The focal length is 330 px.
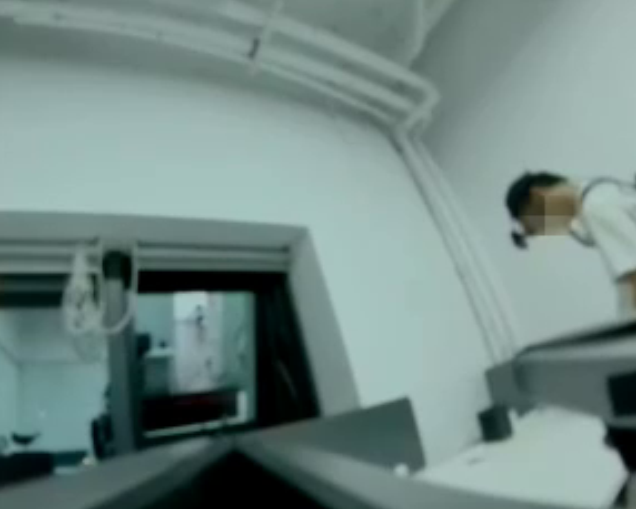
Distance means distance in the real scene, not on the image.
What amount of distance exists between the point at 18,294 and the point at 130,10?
1419 millimetres

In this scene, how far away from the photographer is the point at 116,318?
100.6 cm

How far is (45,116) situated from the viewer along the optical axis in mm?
1003

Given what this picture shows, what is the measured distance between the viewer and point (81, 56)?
1.29 m

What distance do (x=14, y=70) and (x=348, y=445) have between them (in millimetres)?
1997

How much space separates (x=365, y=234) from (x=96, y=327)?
123.3 cm

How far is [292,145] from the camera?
1.73 metres

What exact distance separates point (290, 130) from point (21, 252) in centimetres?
143.6

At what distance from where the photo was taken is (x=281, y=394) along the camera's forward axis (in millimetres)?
1429

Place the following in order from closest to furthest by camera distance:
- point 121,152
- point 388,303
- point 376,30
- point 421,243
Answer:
point 121,152, point 388,303, point 421,243, point 376,30

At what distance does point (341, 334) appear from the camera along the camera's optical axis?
123.7 cm

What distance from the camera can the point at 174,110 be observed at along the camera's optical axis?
140.4cm

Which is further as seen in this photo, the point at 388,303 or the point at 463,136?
the point at 463,136

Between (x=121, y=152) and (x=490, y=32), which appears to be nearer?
(x=121, y=152)

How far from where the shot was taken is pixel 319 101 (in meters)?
2.17

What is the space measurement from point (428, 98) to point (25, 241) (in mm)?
2449

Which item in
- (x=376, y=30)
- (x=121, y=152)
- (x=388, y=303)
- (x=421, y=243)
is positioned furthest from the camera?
(x=376, y=30)

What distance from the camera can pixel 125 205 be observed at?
3.291 feet

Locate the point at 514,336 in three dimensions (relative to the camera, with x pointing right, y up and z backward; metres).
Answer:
(1.145, -0.449, -1.856)

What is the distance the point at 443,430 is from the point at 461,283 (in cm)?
90.2

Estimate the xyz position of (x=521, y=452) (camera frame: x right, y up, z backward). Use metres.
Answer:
(0.591, -0.526, -0.818)

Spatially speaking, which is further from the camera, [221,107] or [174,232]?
[221,107]

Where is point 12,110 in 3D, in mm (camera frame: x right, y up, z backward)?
(-1167, 617, -930)
